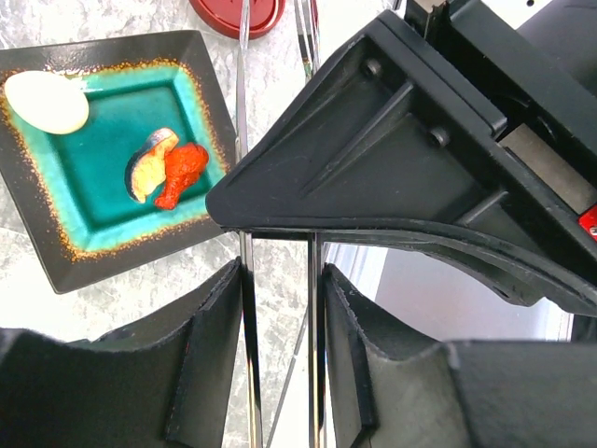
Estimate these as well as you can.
Query: Tell me the distance between the spot at column 50, row 22 and the spot at column 319, row 163.
(A) 14.3 inches
(B) 26.6 inches
Result: A
Query: Tell me the distance between the spot at column 507, row 255 and the spot at column 337, row 382.
(A) 1.1 inches
(B) 4.3 inches
(C) 8.8 inches
(D) 2.1 inches
Result: D
Query: Tell me the distance between the spot at column 220, row 84 and the spot at column 88, row 203.
(A) 16.2 inches
(B) 7.5 inches
Result: B
Query: Can you tell if the spot at column 319, row 163 is more than 3 inches away from the camera?
(A) No
(B) Yes
Result: B
